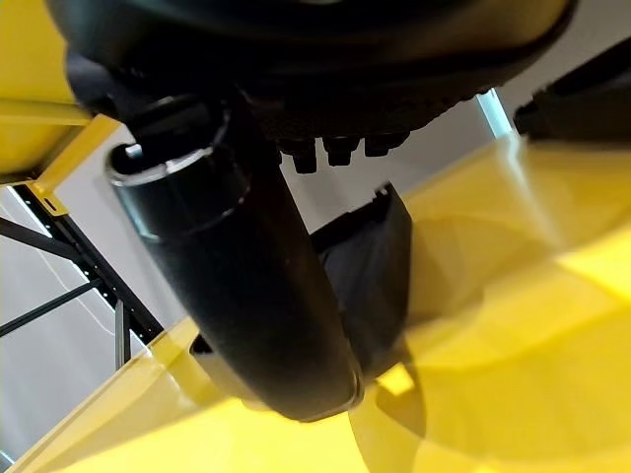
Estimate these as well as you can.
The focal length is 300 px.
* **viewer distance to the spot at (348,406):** 9 centimetres.
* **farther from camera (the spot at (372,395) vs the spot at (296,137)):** The spot at (372,395).
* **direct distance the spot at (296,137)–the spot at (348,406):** 8 centimetres.
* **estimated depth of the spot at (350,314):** 13 centimetres.
